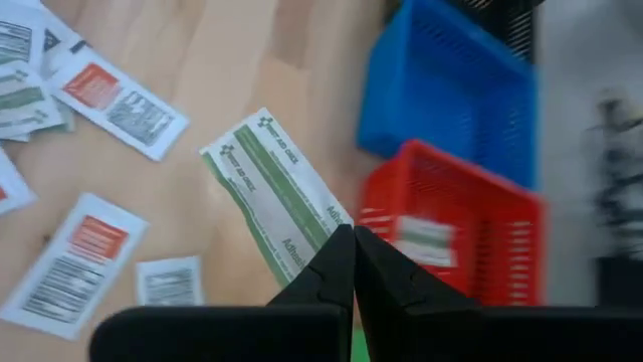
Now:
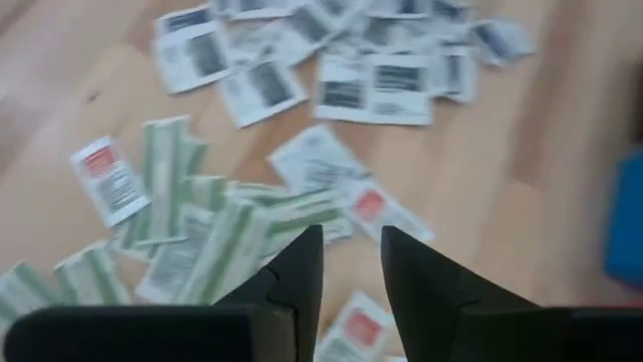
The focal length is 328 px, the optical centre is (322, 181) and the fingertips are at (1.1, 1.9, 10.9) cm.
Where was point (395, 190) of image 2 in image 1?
[131, 68]
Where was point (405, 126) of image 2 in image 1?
out of view
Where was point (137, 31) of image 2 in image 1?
out of view
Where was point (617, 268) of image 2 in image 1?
[367, 139]
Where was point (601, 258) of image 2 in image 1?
[355, 133]
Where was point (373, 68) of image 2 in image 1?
out of view
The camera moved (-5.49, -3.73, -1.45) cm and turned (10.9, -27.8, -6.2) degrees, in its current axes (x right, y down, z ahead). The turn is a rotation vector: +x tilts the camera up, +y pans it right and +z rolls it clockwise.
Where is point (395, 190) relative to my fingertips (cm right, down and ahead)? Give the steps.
Match in image 1: (131, 68)
Lens distortion: small
Corrected for the turn = (131, 68) rotated by (-10.9, 27.8, 6.2) degrees = (320, 136)
Parallax in x = 320 − 395 = -75 px
Pixels from centre = 320 − 322 = -2 px
Depth = (focal length × move right − pixels from centre × move ahead) / parallax = (328 × (-5.49) − (-2) × (-1.45)) / (-75) = (-1800.72 − 2.9) / (-75) = -1803.62 / (-75) = 24.0 cm
Right of the camera = (x − centre x) × depth / focal length = (395 − 322) × 24.0 / 328 = 5.3 cm
Down from the camera = (y − centre y) × depth / focal length = (190 − 181) × 24.0 / 328 = 0.7 cm
Offset = (right, down, depth) − fingertips = (5.3, 0.7, 24.0) − (1.1, 1.9, 10.9) = (4.2, -1.2, 13.1) cm
Between the fingers? no
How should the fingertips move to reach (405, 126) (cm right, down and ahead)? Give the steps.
Match in image 1: out of view, so can't triangulate
Depth ≈ 25.1 cm
Right of the camera = (x − centre x) × depth / focal length = (405 − 322) × 25.1 / 328 = 6.4 cm
Down from the camera = (y − centre y) × depth / focal length = (126 − 181) × 25.1 / 328 = -4.2 cm
Offset = (right, down, depth) − fingertips = (6.4, -4.2, 25.1) − (1.1, 1.9, 10.9) = (5.3, -6.1, 14.2) cm
Between the fingers? no
